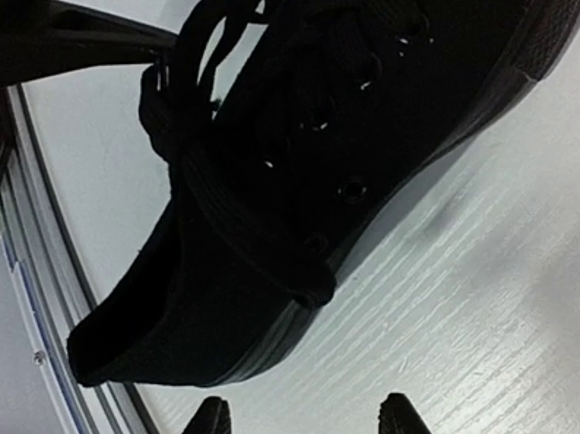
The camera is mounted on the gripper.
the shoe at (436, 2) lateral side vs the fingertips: right
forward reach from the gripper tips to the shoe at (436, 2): 6.1cm
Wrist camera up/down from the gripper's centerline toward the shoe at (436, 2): up
